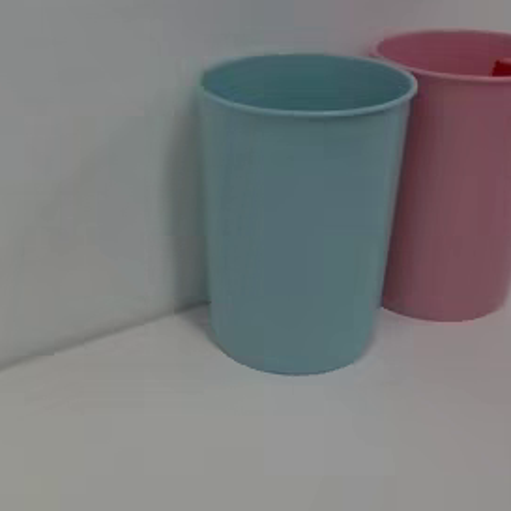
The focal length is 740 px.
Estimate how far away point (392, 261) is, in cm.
66.5
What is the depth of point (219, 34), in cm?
58.0
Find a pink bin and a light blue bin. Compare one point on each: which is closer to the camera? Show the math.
Pink bin: at (472, 161), depth ≈ 58.6 cm
Light blue bin: at (300, 178), depth ≈ 51.0 cm
Depths: 51.0 < 58.6
Closer to the camera: light blue bin
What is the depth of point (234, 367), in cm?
62.7
